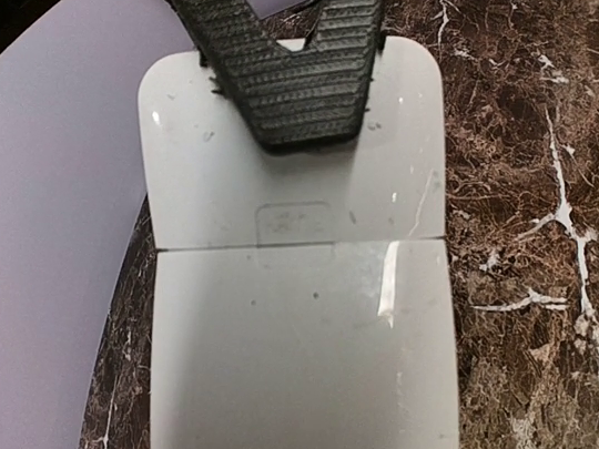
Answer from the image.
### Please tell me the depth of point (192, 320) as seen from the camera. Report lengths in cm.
6.3 centimetres

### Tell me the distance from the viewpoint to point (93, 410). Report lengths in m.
0.475 metres

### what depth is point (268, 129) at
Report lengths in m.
0.054 metres

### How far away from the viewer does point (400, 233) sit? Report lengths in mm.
63 millimetres

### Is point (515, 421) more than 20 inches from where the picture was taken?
No

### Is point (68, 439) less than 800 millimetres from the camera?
Yes

